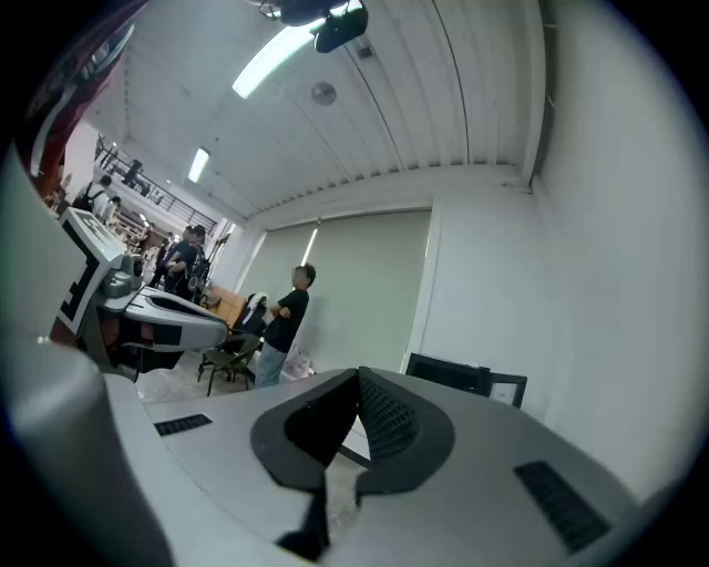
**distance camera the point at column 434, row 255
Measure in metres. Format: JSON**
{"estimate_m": 1.47}

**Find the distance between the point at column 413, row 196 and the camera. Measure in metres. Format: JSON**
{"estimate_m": 1.86}

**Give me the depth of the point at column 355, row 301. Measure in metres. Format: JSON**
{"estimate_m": 1.86}

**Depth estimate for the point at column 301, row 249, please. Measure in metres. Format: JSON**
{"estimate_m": 2.66}

